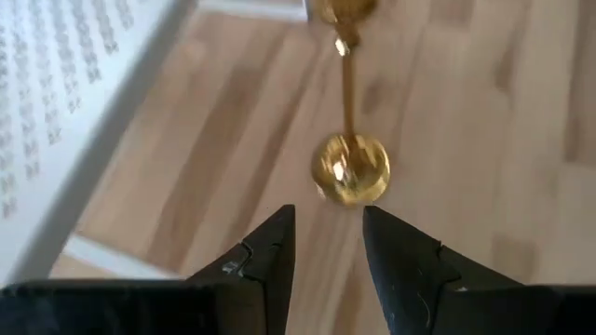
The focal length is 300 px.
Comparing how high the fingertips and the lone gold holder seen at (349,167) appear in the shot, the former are lower.
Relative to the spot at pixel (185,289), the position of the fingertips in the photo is higher.
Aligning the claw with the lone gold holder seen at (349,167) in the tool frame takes 3.2 cm to the right and 3.2 cm down.
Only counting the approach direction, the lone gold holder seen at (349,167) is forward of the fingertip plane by 14.9 cm.
